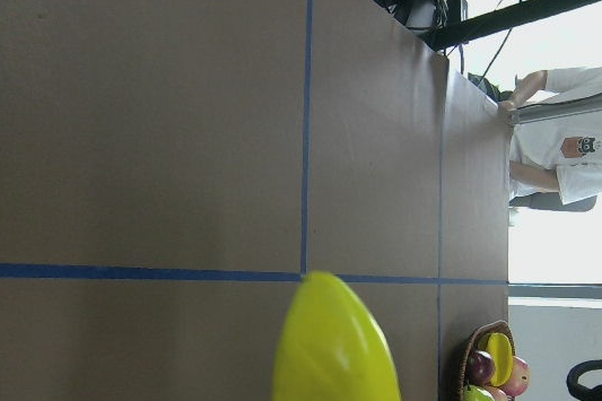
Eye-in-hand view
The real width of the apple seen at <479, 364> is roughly 5.0 cm.
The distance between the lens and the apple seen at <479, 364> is 94.5 cm.
